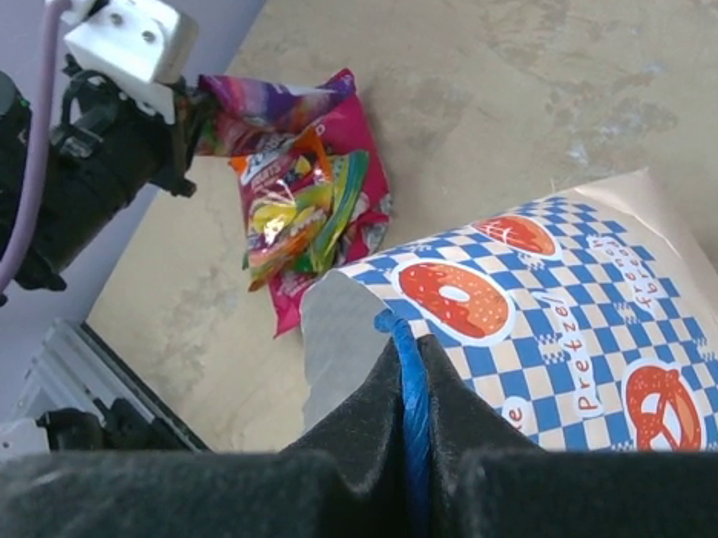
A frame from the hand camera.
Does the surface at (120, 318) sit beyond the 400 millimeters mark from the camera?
Yes
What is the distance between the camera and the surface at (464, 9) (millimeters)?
Around 674 millimeters
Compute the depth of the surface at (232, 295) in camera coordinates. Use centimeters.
Around 74.4 centimeters
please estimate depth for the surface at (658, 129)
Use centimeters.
Around 51.7 centimeters
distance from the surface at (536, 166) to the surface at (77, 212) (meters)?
Around 0.398 meters
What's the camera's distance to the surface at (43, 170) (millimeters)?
Around 332 millimeters
